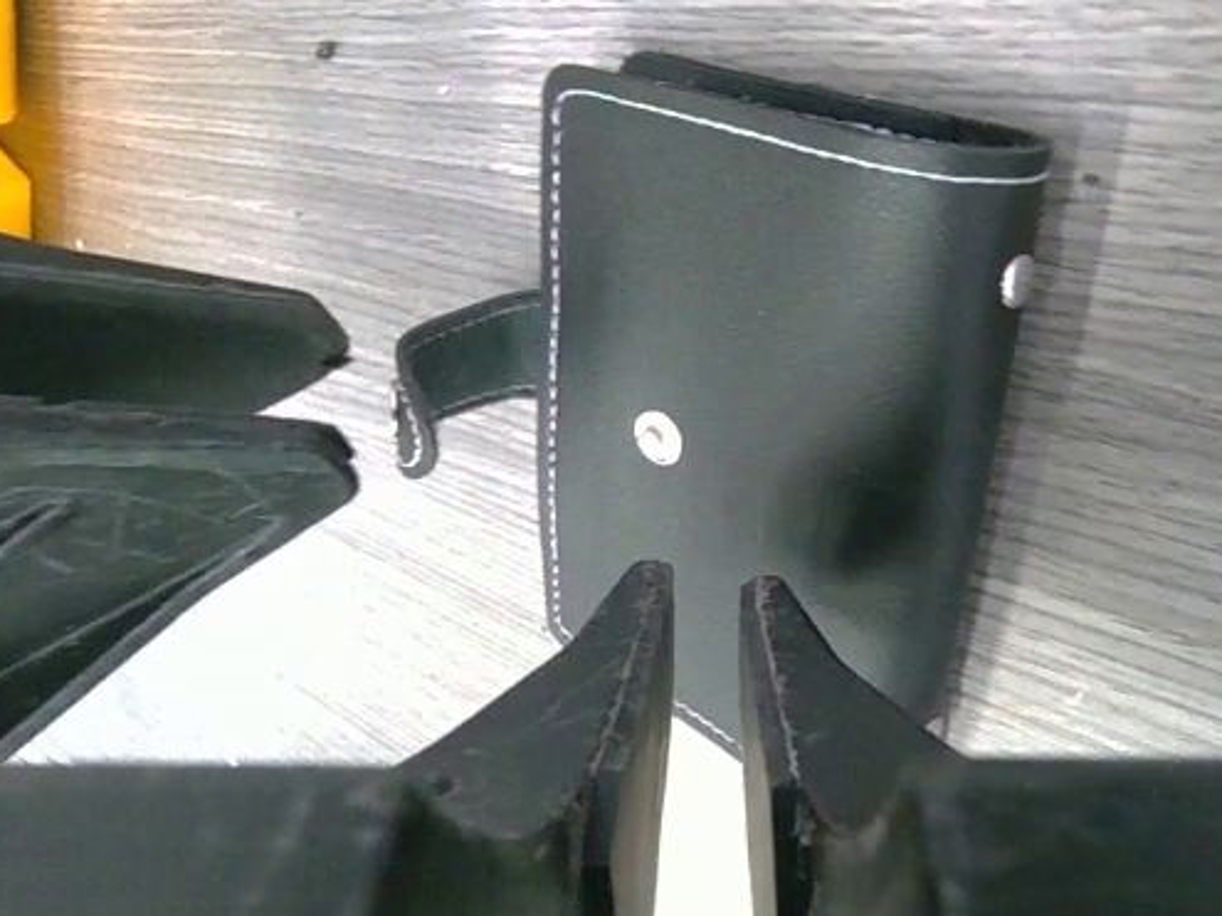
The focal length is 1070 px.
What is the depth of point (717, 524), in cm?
16.7
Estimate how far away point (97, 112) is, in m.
0.291
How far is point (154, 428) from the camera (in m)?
0.141
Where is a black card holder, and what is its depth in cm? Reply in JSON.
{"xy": [759, 341], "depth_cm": 14.9}
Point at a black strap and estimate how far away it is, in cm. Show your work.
Pixel: (475, 349)
Endpoints: (425, 324), (486, 404)
Apparent span = √((486 − 425)² + (404 − 324)²) = 101 px
Actual span ≈ 1.7 cm
Distance from the camera = focal length × actual span ÷ apparent span = 1070 × 1.7 ÷ 101 = 18.0 cm
